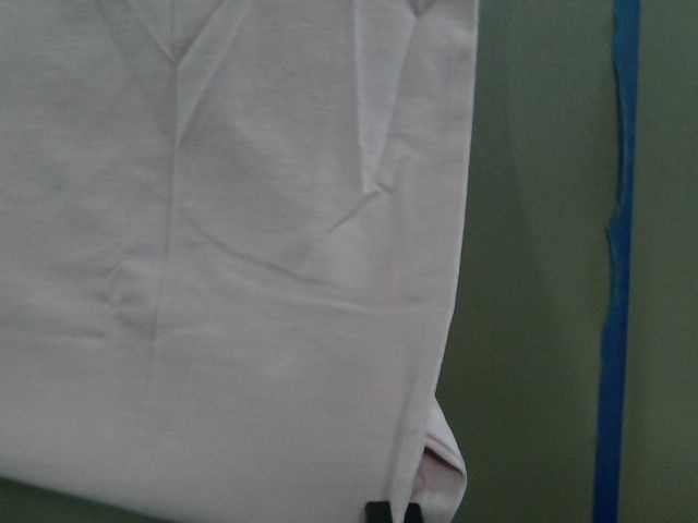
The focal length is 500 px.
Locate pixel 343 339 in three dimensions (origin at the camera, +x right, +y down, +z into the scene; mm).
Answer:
(-3, 30, 188)

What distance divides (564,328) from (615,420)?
0.142 feet

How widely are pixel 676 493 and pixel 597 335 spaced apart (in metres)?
0.075

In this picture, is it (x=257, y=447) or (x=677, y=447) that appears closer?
(x=257, y=447)

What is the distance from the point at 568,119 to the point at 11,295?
232 millimetres

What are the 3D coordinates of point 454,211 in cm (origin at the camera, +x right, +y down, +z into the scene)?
(4.0, -1.8, 19.4)

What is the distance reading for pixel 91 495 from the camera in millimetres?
194

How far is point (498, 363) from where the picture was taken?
0.202 m

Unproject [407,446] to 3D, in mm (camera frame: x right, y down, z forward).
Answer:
(19, 62, 166)

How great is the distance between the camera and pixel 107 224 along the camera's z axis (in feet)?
0.673

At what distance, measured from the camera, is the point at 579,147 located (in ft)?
0.637

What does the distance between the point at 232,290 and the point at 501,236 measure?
0.107 metres

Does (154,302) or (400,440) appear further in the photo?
(154,302)

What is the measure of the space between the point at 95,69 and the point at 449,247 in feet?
0.514

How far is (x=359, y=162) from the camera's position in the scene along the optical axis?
7.73 inches

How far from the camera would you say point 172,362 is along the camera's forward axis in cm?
19.7

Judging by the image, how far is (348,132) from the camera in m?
0.197

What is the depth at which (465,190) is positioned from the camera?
0.194 meters

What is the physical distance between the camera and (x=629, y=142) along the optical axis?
0.193 metres

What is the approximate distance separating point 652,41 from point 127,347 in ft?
0.771
